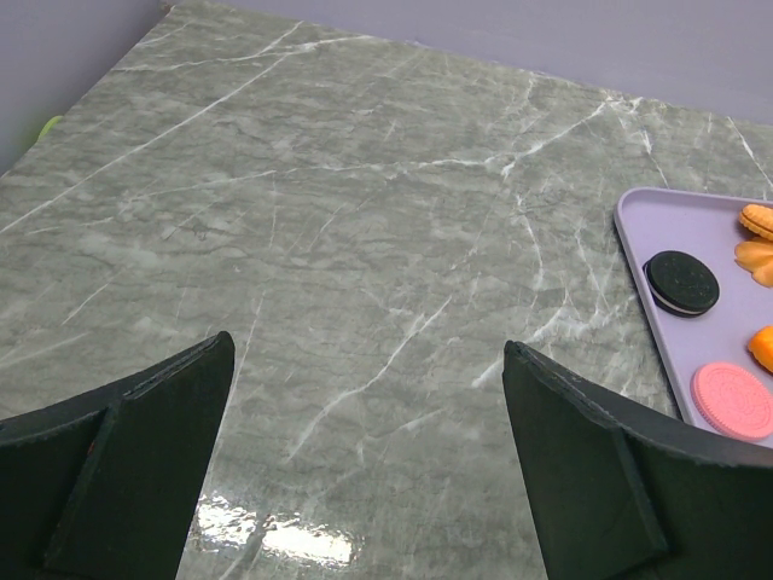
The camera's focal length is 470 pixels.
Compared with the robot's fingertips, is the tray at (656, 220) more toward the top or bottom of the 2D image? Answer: Top.
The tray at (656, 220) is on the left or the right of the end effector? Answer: Right.
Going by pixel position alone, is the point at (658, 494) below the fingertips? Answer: Yes.
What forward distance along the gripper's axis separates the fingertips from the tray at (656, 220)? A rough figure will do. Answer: 0.18 m.
